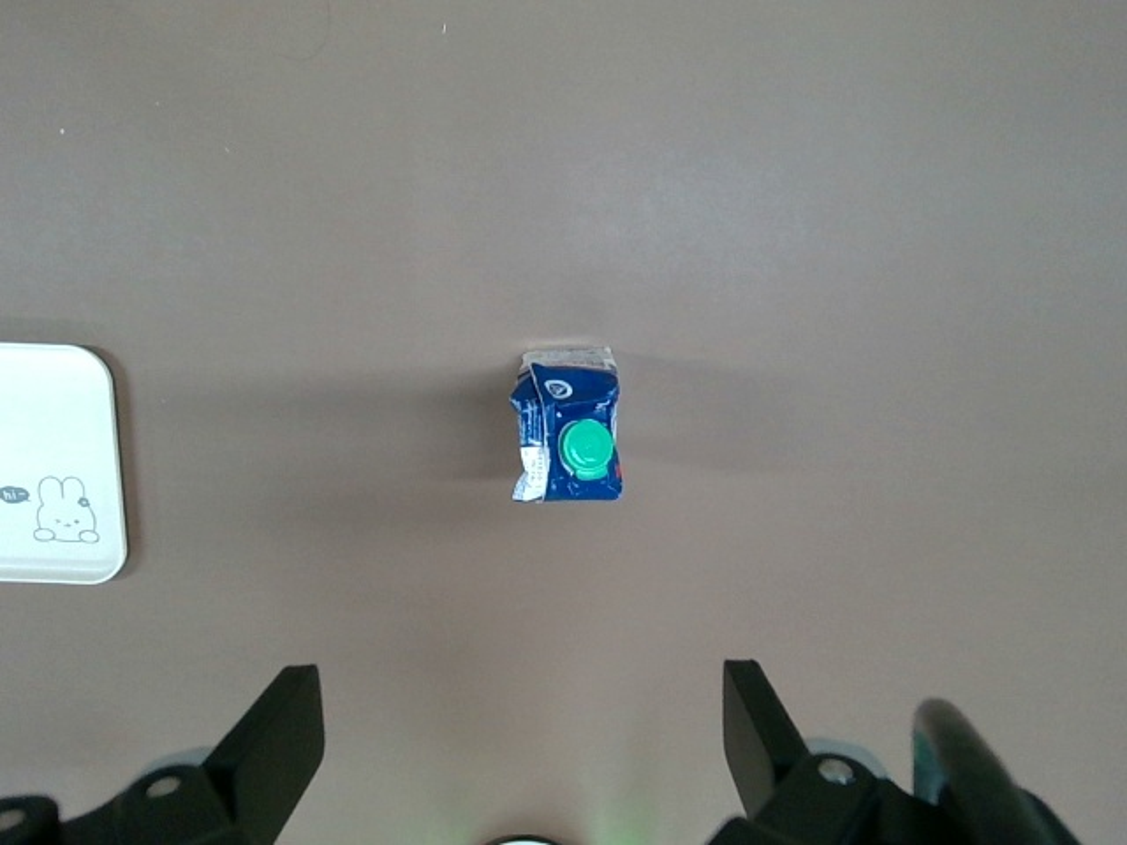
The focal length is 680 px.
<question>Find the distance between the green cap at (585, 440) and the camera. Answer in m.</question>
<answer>about 0.397m</answer>
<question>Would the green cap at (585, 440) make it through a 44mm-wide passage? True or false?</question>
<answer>true</answer>
